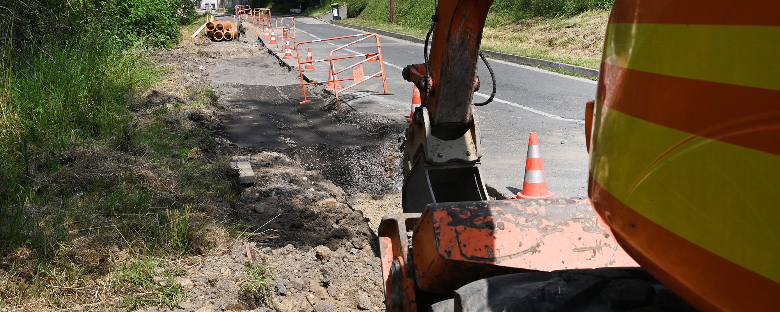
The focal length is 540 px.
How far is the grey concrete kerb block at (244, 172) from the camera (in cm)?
515.2
